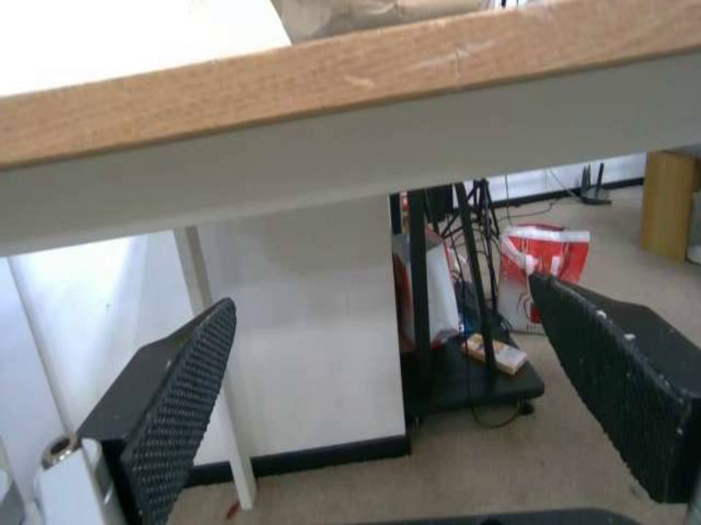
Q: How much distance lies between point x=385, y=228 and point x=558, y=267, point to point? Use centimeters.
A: That's roughly 78.9 cm.
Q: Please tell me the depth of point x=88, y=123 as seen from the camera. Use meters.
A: The depth is 0.149 m.
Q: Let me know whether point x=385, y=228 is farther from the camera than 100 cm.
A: nope
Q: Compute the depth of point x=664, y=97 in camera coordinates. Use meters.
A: 0.186 m.
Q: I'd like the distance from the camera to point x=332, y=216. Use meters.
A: Around 0.819 m.
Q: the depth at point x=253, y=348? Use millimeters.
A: Point x=253, y=348 sits about 900 mm away.
